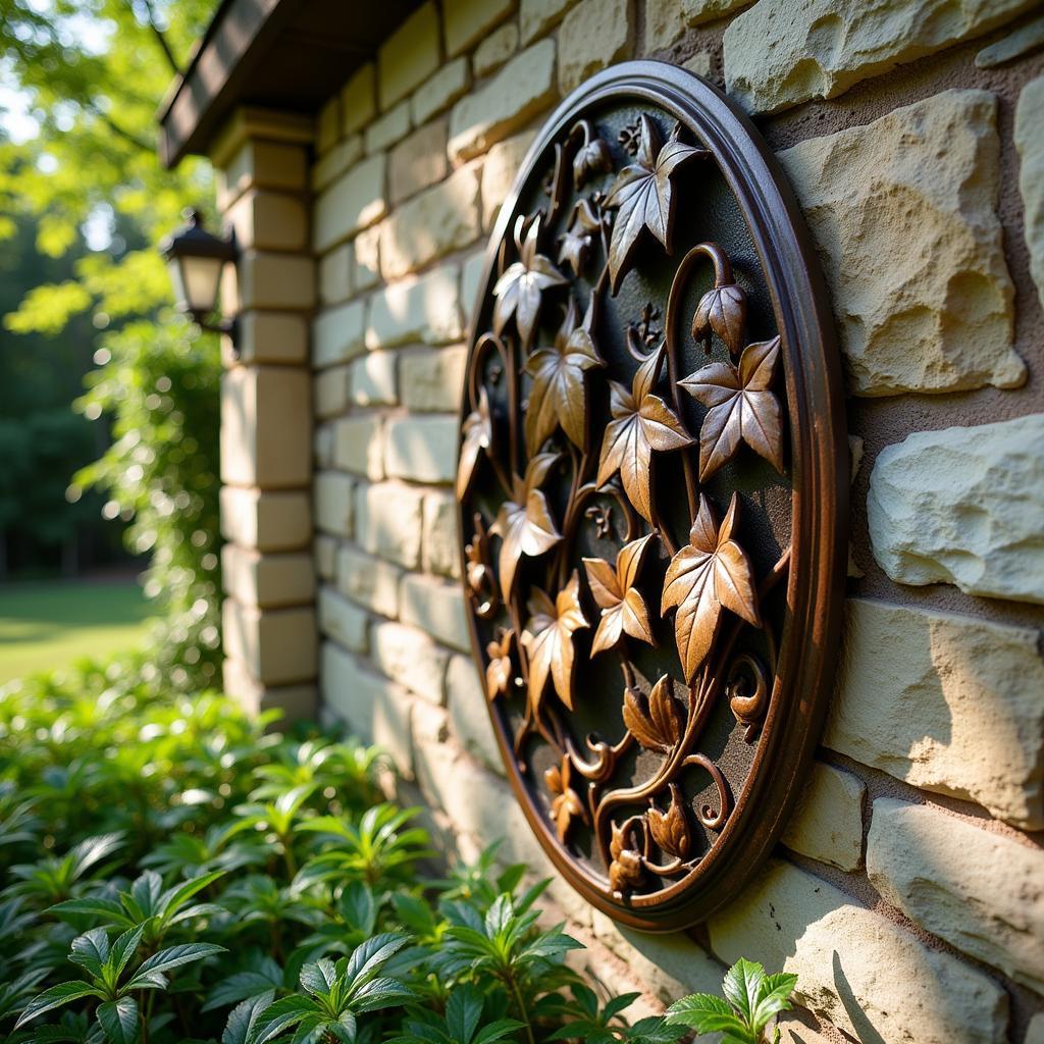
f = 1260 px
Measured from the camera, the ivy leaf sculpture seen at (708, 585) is 47.3 inches away.
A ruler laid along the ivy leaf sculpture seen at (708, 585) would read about 7.3 inches.
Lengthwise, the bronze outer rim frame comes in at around 28.4 inches.
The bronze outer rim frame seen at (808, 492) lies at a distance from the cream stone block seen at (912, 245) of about 8.9 inches.
